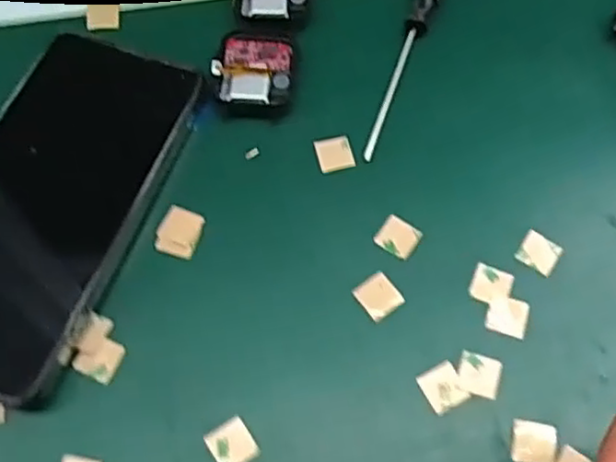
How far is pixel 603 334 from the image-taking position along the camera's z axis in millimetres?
272

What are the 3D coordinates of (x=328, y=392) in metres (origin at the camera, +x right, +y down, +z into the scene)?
(0.008, 0.063, 0.267)

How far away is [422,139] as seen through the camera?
1.009ft

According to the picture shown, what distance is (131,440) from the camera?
10.32 inches

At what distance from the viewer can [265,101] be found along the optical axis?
12.40 inches

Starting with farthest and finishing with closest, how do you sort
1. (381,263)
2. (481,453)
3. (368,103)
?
1. (368,103)
2. (381,263)
3. (481,453)

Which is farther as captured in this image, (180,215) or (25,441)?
(180,215)

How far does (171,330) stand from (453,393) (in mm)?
114

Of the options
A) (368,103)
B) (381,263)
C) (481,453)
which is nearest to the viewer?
(481,453)

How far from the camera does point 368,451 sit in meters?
0.255

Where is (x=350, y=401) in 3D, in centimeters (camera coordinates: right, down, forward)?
(1.6, 6.6, 26.4)

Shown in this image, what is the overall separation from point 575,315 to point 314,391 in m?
0.111

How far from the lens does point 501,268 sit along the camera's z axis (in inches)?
11.19

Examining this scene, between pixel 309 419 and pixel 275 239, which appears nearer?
pixel 309 419

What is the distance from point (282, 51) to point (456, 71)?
83 mm

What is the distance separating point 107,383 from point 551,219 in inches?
7.69

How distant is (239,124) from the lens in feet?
1.033

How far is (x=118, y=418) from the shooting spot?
0.872ft

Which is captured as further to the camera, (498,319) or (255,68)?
(255,68)

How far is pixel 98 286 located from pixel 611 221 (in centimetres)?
21.9

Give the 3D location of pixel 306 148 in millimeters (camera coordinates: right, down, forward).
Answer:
(-1, -37, 311)

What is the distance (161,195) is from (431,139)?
122 millimetres

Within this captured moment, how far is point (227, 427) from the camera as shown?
261mm
